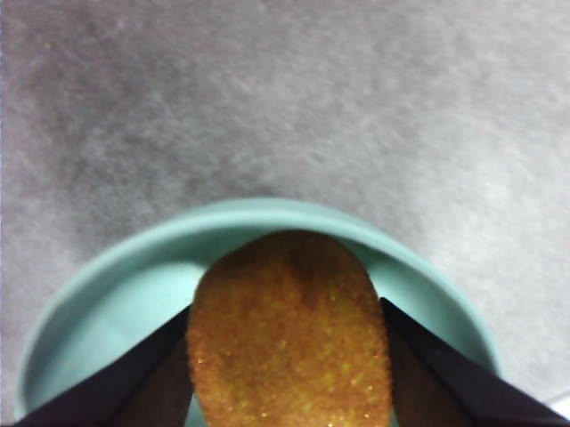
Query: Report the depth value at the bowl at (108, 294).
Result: The bowl at (108, 294) sits about 5.6 inches away.
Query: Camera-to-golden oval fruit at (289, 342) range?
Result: 3.6 inches or so.
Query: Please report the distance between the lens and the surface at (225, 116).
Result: It's roughly 5.2 inches from the lens.
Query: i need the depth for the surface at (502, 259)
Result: Around 6.0 inches.
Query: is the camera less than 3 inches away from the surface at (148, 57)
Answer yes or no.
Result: No.
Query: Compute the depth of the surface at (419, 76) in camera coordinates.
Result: I'd say 5.1 inches.
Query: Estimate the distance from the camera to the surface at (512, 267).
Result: Maybe 6.0 inches.
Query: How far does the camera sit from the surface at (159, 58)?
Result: The depth is 5.0 inches.
